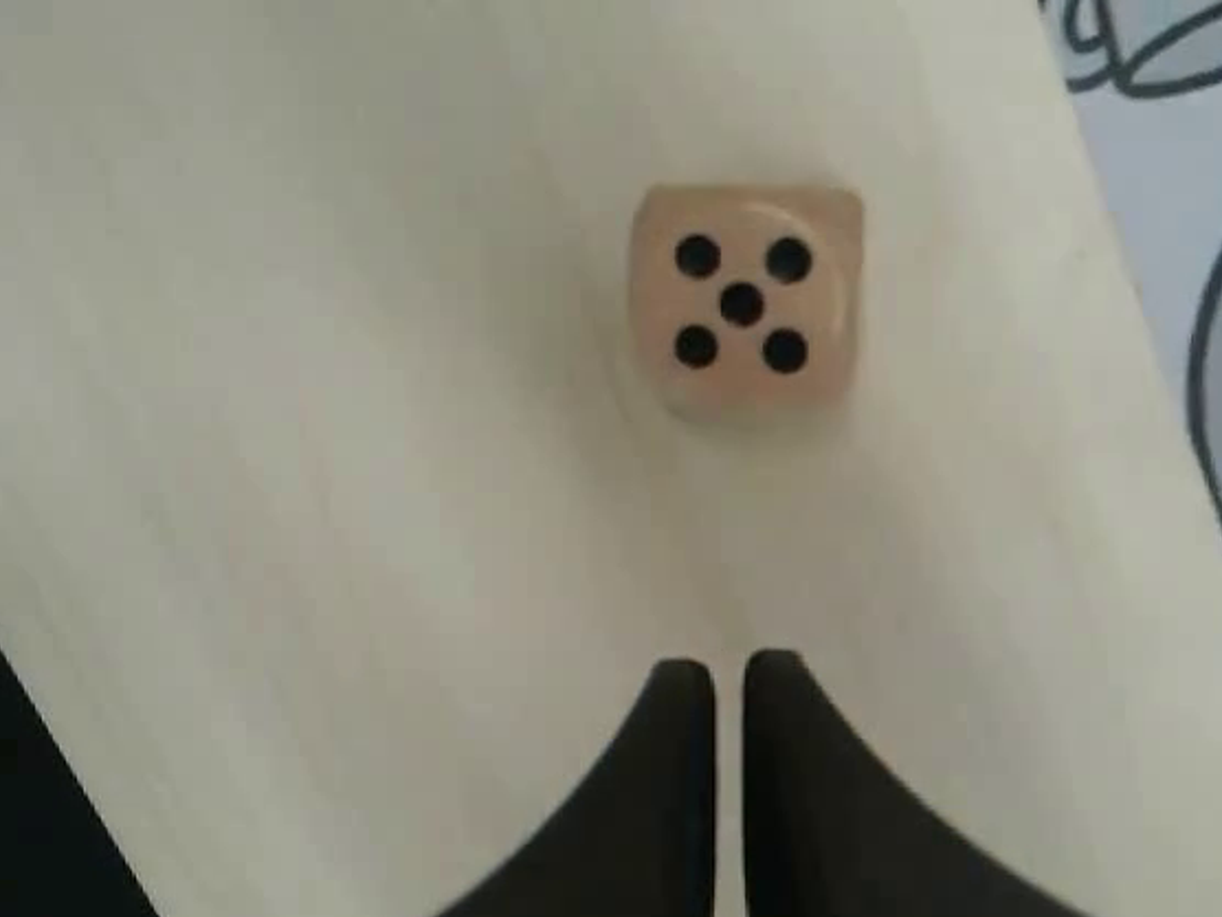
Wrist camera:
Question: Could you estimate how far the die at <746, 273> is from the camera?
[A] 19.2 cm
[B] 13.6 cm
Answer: [B]

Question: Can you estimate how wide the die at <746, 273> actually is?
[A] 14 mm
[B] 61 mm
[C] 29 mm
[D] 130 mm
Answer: [C]

